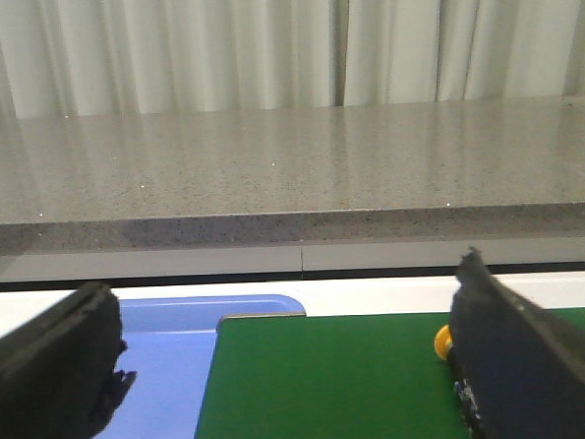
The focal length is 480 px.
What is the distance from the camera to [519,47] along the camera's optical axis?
1.136m

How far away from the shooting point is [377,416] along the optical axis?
1.090ft

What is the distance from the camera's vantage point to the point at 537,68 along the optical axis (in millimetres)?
1140

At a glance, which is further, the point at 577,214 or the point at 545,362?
the point at 577,214

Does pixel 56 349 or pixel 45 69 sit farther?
pixel 45 69

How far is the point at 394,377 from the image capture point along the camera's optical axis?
36.4 cm

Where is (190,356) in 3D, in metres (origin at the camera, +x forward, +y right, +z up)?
(0.491, -0.103, -0.137)

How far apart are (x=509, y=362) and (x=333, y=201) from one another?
52.4 cm

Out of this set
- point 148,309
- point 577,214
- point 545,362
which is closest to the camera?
point 545,362

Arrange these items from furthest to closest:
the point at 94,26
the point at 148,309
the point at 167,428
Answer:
the point at 94,26 > the point at 148,309 > the point at 167,428

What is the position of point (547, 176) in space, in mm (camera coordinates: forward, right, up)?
(647, 337, 57)

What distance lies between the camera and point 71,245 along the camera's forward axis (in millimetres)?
599

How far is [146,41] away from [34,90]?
0.299m

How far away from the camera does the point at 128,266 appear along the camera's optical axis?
615 mm

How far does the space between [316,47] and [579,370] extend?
1.114 m

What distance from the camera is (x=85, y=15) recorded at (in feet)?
3.505

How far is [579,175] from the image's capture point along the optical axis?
64.1 cm

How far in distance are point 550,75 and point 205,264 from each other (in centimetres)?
96.9

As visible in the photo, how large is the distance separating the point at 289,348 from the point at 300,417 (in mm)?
69

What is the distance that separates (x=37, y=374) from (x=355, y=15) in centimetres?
112.2

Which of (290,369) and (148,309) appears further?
(148,309)

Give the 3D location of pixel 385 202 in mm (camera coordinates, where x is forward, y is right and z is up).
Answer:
(604, 117, 22)

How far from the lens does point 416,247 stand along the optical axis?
61.2cm
